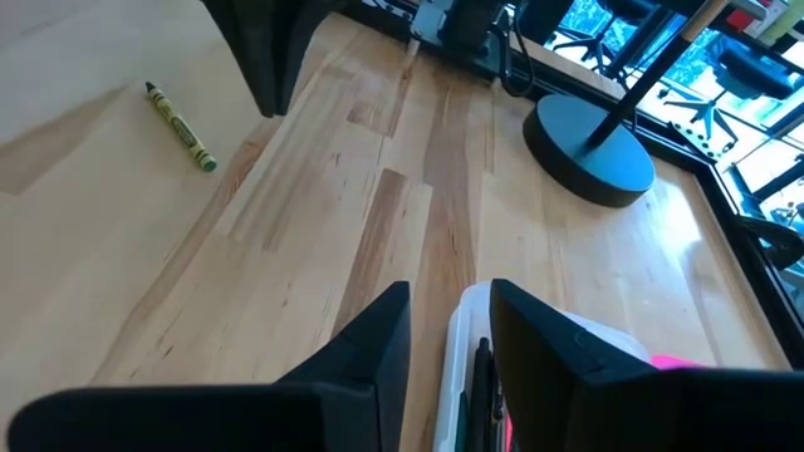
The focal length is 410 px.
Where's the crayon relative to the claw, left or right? left
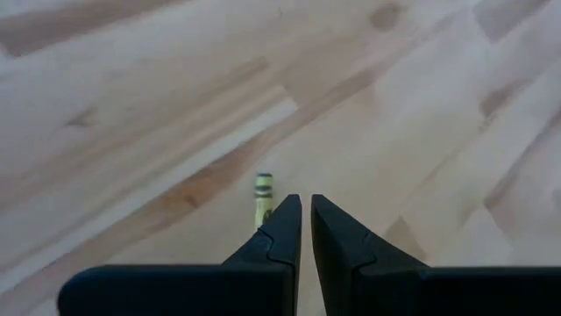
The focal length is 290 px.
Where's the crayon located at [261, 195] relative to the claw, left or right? left
